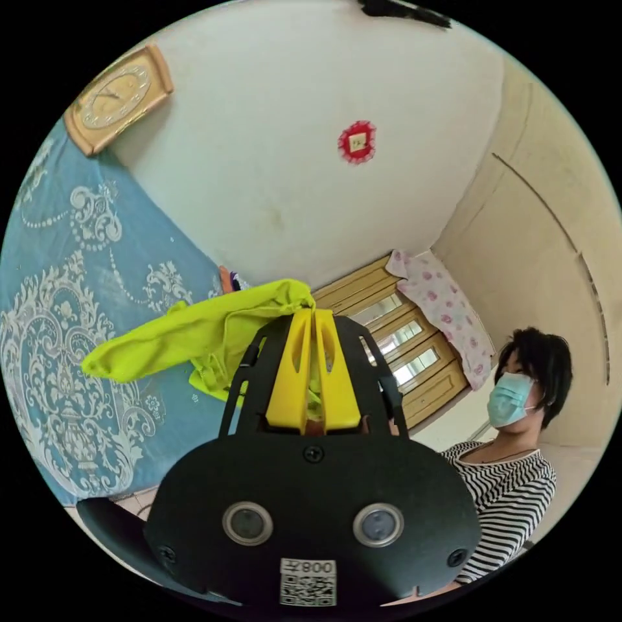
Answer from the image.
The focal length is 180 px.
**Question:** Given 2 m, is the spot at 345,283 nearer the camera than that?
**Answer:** nope

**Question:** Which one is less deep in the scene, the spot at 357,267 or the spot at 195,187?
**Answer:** the spot at 195,187

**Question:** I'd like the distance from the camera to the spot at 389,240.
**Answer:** 2.04 m

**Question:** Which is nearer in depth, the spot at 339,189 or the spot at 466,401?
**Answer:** the spot at 339,189

